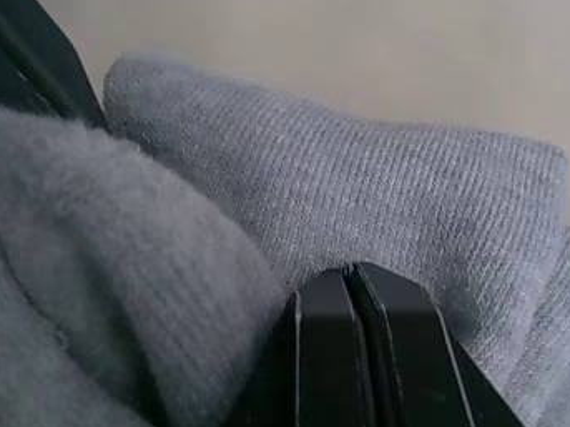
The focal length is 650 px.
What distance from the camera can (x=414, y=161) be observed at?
3.91 inches

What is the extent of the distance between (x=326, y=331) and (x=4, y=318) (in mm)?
38

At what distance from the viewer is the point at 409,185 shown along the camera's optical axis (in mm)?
98

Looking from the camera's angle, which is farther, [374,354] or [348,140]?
[348,140]

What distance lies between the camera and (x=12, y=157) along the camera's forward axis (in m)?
0.082

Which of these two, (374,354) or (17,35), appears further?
(17,35)

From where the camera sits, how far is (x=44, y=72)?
90 mm

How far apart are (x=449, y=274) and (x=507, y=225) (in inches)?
0.44

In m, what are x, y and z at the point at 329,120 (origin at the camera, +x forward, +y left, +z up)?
(0.104, -0.007, 0.015)

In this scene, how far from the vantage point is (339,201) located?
9.7 cm

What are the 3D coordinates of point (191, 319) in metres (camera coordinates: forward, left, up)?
(0.072, 0.010, -0.012)

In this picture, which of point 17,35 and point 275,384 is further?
point 17,35

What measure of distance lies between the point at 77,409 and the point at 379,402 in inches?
1.24

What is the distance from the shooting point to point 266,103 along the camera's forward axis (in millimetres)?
103

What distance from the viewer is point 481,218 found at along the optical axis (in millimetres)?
95

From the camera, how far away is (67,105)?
0.087m

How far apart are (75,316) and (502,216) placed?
0.060m

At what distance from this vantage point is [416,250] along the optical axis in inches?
3.78

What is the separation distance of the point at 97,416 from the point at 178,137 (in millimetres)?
46

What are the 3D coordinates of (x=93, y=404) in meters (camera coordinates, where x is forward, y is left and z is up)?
(0.070, 0.020, -0.020)

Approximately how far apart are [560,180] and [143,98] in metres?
0.065
